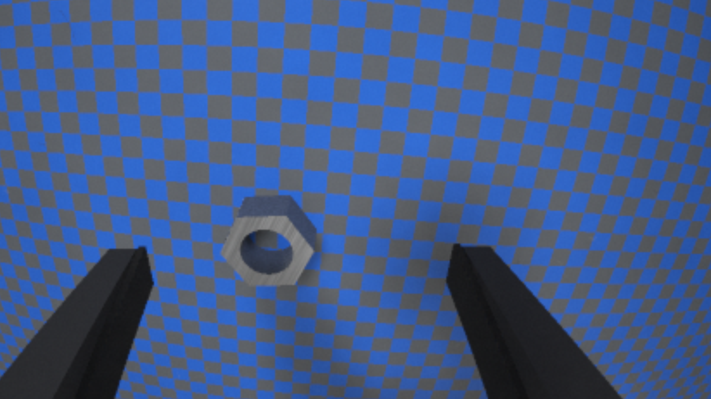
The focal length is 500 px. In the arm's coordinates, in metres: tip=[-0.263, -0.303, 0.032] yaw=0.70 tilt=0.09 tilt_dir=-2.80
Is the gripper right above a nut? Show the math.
Nut: pixel (263, 259)
Where the gripper would land: (319, 123)
Offset right in the image ≈ -0.022 m
Offset up in the image ≈ -0.057 m
Image right, in the arm's axes = (cos(yaw), sin(yaw)) = (cos(0.70), sin(0.70)) = (0.765, 0.644)
Image up, in the arm's axes = (-sin(yaw), cos(yaw)) = (-0.644, 0.765)
Move = offset right * image right + offset up * image up = -0.022 * (0.765, 0.644) + (-0.057) * (-0.644, 0.765) = (0.020, -0.058) m
Target = tip + move = (-0.263, -0.303) + (0.020, -0.058) = (-0.243, -0.361) m
Length of the move = sqrt(0.020^2 + (-0.058)^2) = 0.061 m
Lined up (within 0.02 m)? 0.061 >= 0.02, so no
